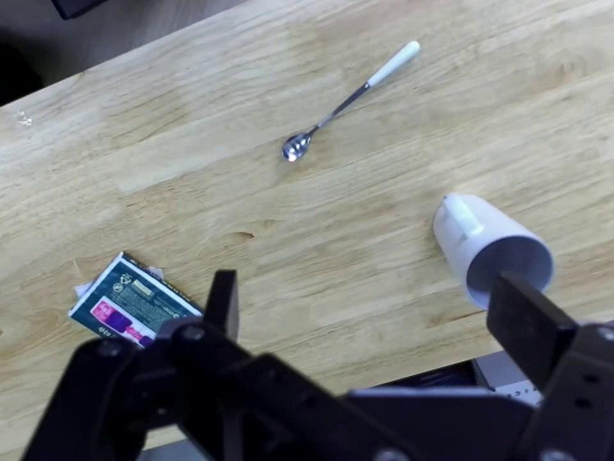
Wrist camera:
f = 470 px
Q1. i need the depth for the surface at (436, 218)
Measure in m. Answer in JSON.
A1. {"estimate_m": 0.551}

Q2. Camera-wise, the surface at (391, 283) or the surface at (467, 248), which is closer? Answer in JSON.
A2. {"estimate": "surface at (467, 248)"}

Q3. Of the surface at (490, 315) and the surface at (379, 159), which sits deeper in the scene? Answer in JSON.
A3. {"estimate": "surface at (379, 159)"}

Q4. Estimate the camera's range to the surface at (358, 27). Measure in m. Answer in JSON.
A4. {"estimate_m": 0.476}

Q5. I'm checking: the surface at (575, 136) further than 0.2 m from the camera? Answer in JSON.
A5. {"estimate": true}

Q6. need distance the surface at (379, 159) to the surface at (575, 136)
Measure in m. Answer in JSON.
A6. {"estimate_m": 0.211}

